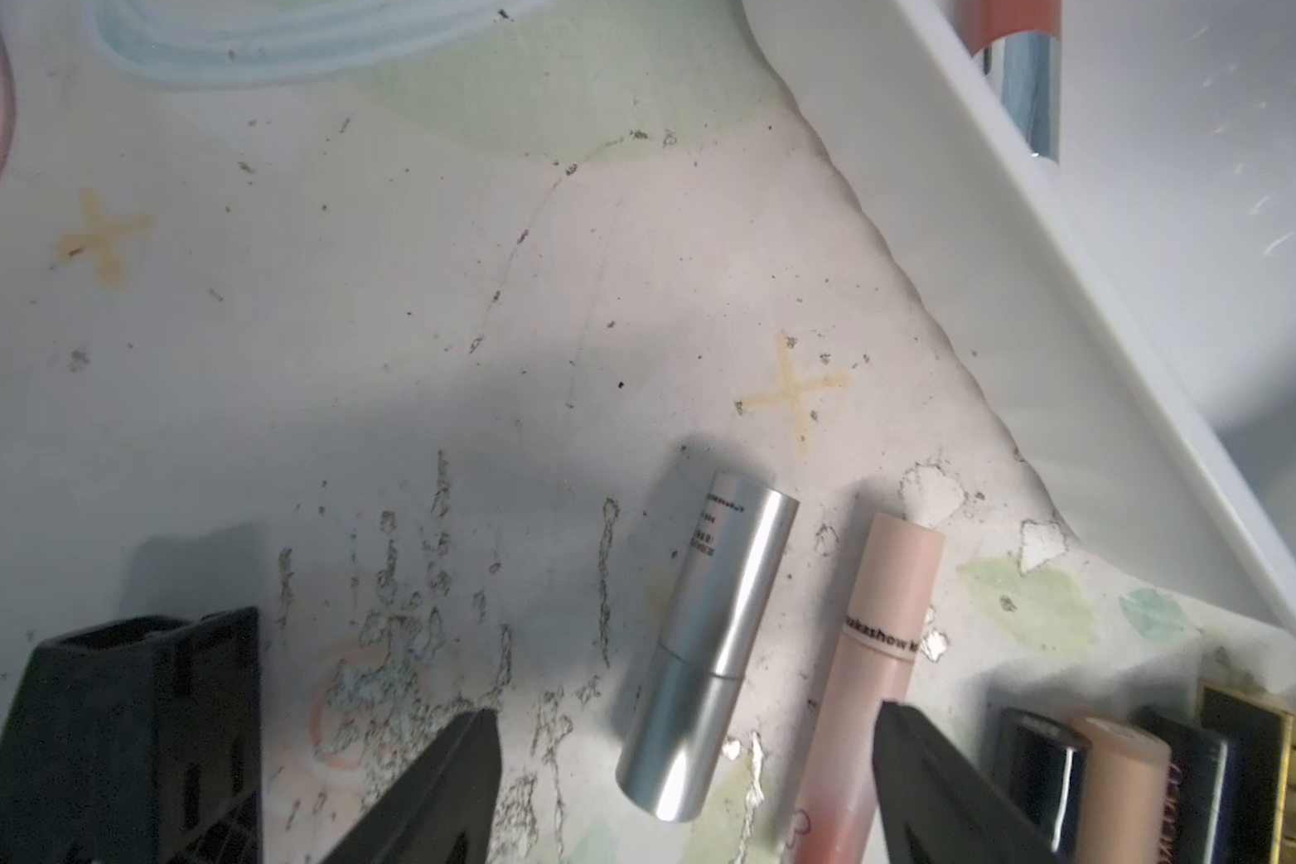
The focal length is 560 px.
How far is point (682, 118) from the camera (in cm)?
16.0
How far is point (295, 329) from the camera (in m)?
0.15
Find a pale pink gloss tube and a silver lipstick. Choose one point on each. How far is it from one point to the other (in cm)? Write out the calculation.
Pale pink gloss tube: pixel (877, 648), depth ≈ 14.0 cm
Silver lipstick: pixel (743, 527), depth ≈ 13.4 cm
Difference across the image ≈ 4.5 cm
Depth difference = 14.0 − 13.4 = 0.6 cm
Distance = √(difference across the image² + depth difference²) = √(4.5² + 0.6²) = 4.5 cm
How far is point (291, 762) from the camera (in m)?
0.14
